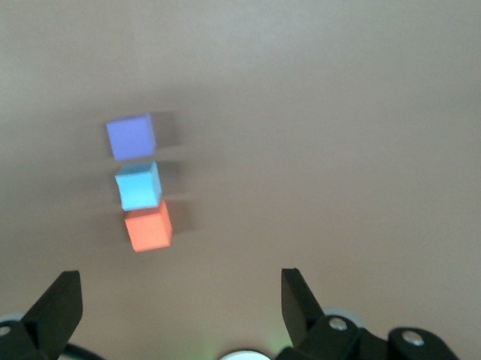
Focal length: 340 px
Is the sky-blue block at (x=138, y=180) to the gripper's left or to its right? left
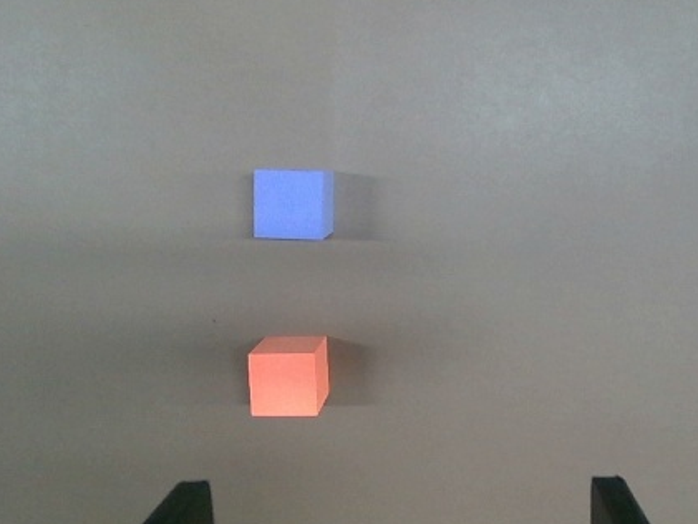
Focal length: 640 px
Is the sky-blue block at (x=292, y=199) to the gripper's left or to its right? left
